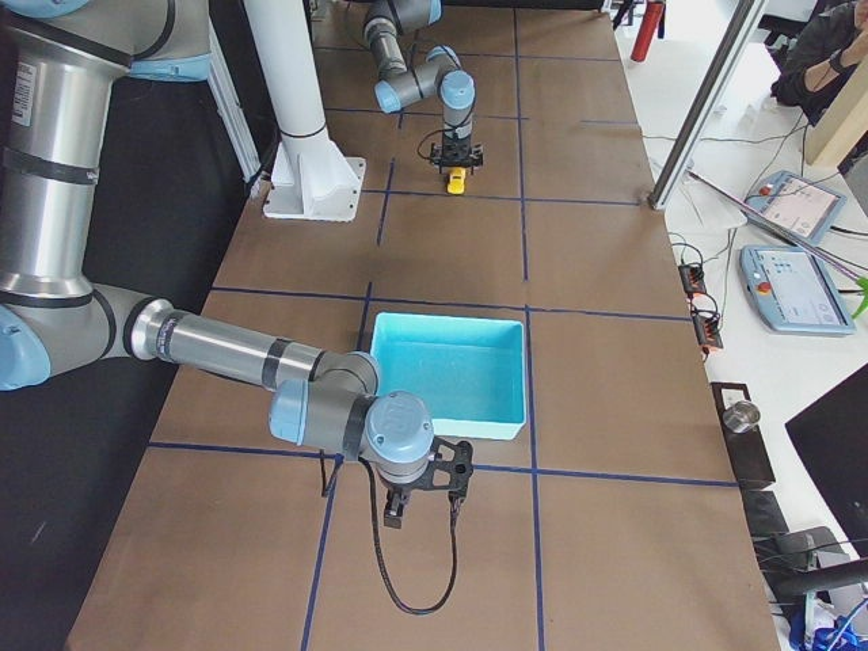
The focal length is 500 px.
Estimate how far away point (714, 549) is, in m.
0.924
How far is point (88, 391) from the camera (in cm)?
97.8
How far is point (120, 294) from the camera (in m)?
0.723
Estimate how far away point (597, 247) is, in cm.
135.6
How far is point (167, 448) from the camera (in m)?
1.034
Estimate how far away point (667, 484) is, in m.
0.992
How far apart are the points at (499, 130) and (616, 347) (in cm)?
86.0
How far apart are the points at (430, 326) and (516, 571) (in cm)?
51.8
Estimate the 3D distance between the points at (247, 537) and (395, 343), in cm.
49.6
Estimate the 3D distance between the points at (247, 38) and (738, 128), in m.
1.708
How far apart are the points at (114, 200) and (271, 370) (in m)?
0.580
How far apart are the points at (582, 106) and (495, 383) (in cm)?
113.7
